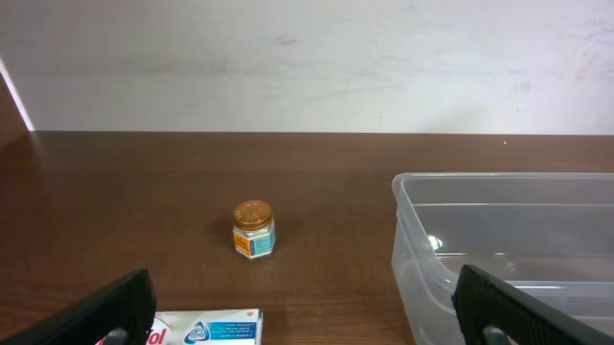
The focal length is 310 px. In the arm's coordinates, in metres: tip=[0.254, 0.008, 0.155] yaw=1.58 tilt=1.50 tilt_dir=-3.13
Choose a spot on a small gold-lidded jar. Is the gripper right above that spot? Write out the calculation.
Small gold-lidded jar: at (254, 221)
Going straight down, the gripper lands: below the image
Offset right in the image ≈ -0.054 m
Offset up in the image ≈ 0.187 m
Image right, in the arm's axes = (cos(yaw), sin(yaw)) = (cos(1.58), sin(1.58)) = (-0.009, 1.000)
Image up, in the arm's axes = (-sin(yaw), cos(yaw)) = (-1.000, -0.009)
Move = offset right × image right + offset up × image up = -0.054 × (-0.009, 1.000) + 0.187 × (-1.000, -0.009) = (-0.187, -0.056) m
New position = tip + move = (0.254, 0.008) + (-0.187, -0.056) = (0.067, -0.048) m
Length of the move = √((-0.187)² + (-0.056)²) = 0.195 m
Lined up (within 0.02 m)? 0.195 ≥ 0.02, so no
